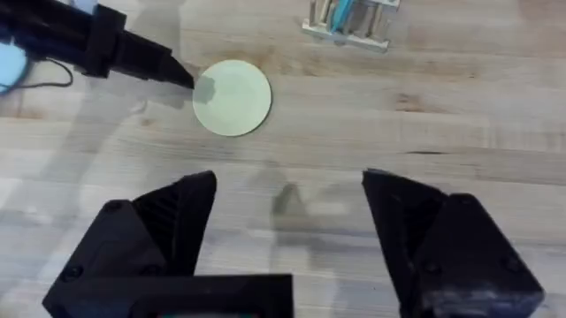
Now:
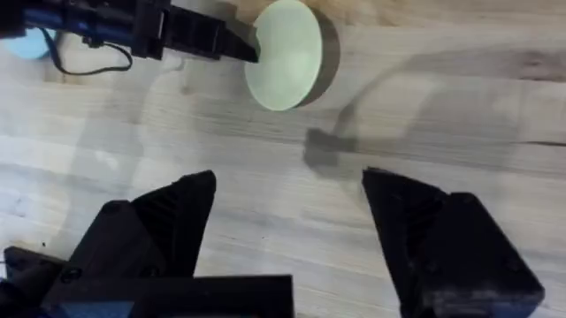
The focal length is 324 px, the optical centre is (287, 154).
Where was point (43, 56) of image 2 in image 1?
[0, 93]
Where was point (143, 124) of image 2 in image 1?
[100, 152]
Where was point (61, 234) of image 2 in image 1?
out of view
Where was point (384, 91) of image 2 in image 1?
[310, 120]
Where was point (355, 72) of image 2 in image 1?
[289, 107]
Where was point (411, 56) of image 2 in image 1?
[327, 96]
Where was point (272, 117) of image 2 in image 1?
[224, 141]
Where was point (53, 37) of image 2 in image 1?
[17, 77]
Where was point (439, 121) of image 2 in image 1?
[350, 140]
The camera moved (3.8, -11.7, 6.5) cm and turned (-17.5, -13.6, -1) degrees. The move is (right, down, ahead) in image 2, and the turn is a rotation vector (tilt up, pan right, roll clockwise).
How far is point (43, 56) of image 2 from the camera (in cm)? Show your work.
Match in image 1: (0, 93)
Lens distortion: small
Corrected for the turn = (0, 93) rotated by (17.5, 13.6, 1) degrees = (97, -4)
Disparity in y = -4 − 56 = -60 px
Pixels from centre = -4 − 154 = -158 px
Depth = (focal length × move down − pixels from centre × move ahead) ÷ disparity = (324 × (-11.7) − (-158) × 6.5) ÷ (-60) = (-3790.8 − (-1027)) ÷ (-60) = -2763.8 ÷ (-60) = 46.1 cm
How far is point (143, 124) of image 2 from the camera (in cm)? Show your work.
Match in image 1: (100, 152)
Lens distortion: small
Corrected for the turn = (100, 152) rotated by (17.5, 13.6, 1) degrees = (187, 52)
Disparity in y = 52 − 124 = -72 px
Pixels from centre = 52 − 154 = -102 px
Depth = (focal length × move down − pixels from centre × move ahead) ÷ disparity = (324 × (-11.7) − (-102) × 6.5) ÷ (-72) = (-3790.8 − (-663)) ÷ (-72) = -3127.8 ÷ (-72) = 43.4 cm
